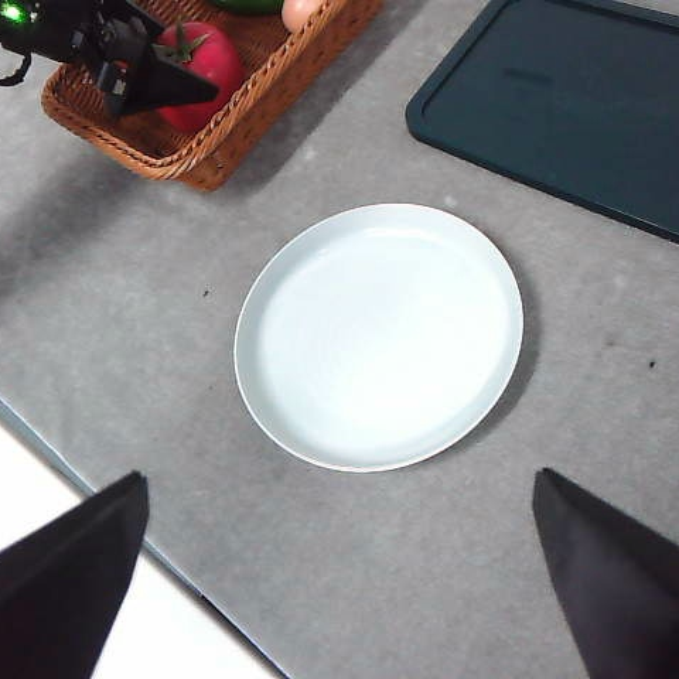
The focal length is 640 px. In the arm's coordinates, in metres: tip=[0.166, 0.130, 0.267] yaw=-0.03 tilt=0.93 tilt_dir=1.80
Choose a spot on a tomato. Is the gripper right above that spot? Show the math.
Tomato: pixel (205, 50)
Where the gripper would land: (493, 624)
Offset right in the image ~ -0.157 m
Offset up in the image ~ 0.384 m
Image right, in the arm's axes = (cos(yaw), sin(yaw)) = (cos(-0.03), sin(-0.03)) = (1.000, -0.030)
Image up, in the arm's axes = (-sin(yaw), cos(yaw)) = (0.030, 1.000)
Move = offset right * image right + offset up * image up = -0.157 * (1.000, -0.030) + 0.384 * (0.030, 1.000) = (-0.145, 0.389) m
Goal = tip + move = (0.166, 0.130) + (-0.145, 0.389) = (0.021, 0.519) m
Length of the move = sqrt((-0.145)**2 + 0.389**2) = 0.415 m
Lined up (within 0.02 m)? 0.415 >= 0.02, so no
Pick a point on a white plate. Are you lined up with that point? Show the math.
White plate: pixel (378, 333)
Where the gripper would land: (493, 624)
Offset right in the image ~ -0.052 m
Offset up in the image ~ 0.172 m
Image right, in the arm's axes = (cos(yaw), sin(yaw)) = (cos(-0.03), sin(-0.03)) = (1.000, -0.030)
Image up, in the arm's axes = (-sin(yaw), cos(yaw)) = (0.030, 1.000)
Move = offset right * image right + offset up * image up = -0.052 * (1.000, -0.030) + 0.172 * (0.030, 1.000) = (-0.047, 0.174) m
Goal = tip + move = (0.166, 0.130) + (-0.047, 0.174) = (0.119, 0.304) m
Length of the move = sqrt((-0.047)**2 + 0.174**2) = 0.180 m
Lined up (within 0.02 m)? 0.180 >= 0.02, so no
